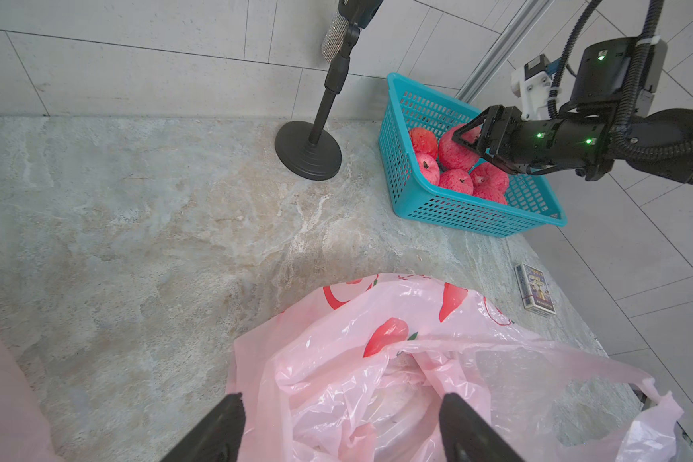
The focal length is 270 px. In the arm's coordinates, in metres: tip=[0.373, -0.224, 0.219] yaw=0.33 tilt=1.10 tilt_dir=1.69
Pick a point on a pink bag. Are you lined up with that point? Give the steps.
Pink bag: pixel (343, 398)
Where the gripper would land if it went straight down: (262, 423)
Error right in the image ≈ 0.053 m
Error up in the image ≈ 0.013 m
Image right, in the arm's axes = (cos(yaw), sin(yaw)) = (cos(0.33), sin(0.33)) = (0.946, 0.324)
Image up, in the arm's axes = (-sin(yaw), cos(yaw)) = (-0.324, 0.946)
Move = error right × image right + error up × image up = 0.053 × (0.946, 0.324) + 0.013 × (-0.324, 0.946) = (0.046, 0.029) m
Goal = tip + move = (0.373, -0.224) + (0.046, 0.029) = (0.419, -0.195) m
Length of the move = √(0.046² + 0.029²) = 0.054 m
Lined up (within 0.02 m)? 0.054 ≥ 0.02, so no
